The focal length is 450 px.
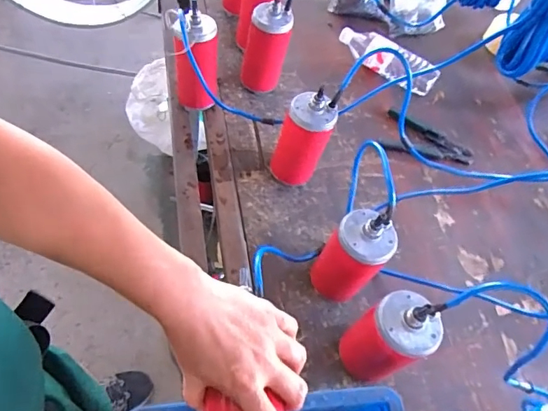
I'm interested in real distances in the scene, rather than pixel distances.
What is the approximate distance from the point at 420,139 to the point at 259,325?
60.9 cm

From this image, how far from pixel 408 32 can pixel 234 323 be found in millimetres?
872

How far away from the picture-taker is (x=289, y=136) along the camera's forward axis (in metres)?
0.711

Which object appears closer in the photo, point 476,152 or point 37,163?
point 37,163

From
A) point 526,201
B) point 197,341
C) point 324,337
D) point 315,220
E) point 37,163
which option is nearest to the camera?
point 37,163

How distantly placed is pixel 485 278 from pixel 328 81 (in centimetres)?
49.6

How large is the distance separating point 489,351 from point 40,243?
0.655 metres

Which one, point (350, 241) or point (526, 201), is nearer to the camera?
point (350, 241)

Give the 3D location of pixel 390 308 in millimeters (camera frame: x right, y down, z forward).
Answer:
(132, 117, 552)

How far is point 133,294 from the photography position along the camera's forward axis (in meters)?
0.391

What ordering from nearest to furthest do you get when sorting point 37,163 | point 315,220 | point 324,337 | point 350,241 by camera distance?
1. point 37,163
2. point 350,241
3. point 324,337
4. point 315,220

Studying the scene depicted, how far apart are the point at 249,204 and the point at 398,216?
0.254 m

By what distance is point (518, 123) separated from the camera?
99.2 cm

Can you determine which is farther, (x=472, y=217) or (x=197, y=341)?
(x=472, y=217)

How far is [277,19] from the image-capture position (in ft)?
2.501

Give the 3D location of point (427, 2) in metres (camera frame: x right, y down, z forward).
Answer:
(0.367, -0.493, 1.092)

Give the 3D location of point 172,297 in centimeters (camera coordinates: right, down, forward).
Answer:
(-8.9, 7.9, 39.3)

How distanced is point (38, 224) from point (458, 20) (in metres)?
1.015

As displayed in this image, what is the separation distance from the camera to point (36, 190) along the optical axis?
1.205 ft

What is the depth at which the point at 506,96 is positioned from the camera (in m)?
1.002

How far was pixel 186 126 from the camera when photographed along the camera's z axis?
0.829 meters

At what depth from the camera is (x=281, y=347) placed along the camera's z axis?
1.460ft

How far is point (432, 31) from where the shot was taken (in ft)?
3.455
